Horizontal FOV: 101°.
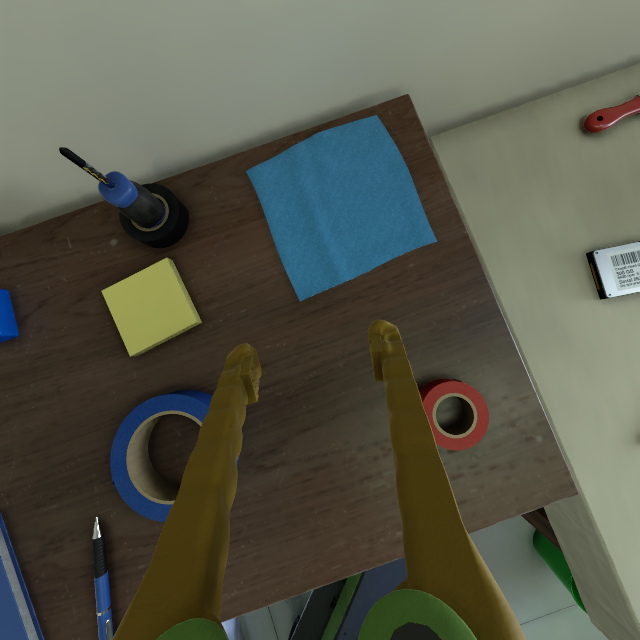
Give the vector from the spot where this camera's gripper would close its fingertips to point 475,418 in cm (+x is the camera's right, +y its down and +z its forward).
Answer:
(14.7, 7.1, 6.9)

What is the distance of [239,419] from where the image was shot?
11.5cm

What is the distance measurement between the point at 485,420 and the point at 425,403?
0.184ft

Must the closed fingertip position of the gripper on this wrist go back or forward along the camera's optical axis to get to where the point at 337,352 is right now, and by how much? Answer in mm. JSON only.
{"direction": "forward", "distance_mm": 97}

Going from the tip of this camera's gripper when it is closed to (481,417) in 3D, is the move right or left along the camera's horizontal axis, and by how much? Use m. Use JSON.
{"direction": "right", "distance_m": 0.153}

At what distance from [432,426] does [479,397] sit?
0.05 m

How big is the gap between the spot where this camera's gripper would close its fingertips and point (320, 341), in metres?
0.10

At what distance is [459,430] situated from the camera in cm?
24.8

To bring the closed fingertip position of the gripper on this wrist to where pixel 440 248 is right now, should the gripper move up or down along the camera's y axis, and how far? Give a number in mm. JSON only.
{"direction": "up", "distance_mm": 95}

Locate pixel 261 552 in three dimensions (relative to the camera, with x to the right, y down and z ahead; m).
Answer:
(-0.056, 0.224, 0.253)

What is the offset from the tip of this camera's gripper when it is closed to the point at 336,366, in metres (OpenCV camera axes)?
(0.021, 0.028, 0.095)

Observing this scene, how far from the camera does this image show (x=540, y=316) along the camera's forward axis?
36.5 cm

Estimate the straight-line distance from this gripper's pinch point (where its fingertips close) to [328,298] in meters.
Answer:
0.11

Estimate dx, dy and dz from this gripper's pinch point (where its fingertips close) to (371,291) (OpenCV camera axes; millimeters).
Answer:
(58, -50, 101)

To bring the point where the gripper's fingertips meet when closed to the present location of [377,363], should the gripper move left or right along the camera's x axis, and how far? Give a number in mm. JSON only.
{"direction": "right", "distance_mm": 34}

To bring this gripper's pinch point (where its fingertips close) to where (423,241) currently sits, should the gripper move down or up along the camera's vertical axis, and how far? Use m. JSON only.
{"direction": "up", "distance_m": 0.102}

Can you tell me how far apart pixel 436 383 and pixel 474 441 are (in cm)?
5.9

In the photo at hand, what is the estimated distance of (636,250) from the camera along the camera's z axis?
361 millimetres

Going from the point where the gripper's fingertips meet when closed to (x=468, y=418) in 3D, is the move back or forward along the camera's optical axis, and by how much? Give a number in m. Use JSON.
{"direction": "forward", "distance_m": 0.077}

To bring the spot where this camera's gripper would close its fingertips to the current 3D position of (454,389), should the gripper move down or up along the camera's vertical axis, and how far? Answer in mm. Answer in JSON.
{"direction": "down", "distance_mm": 45}
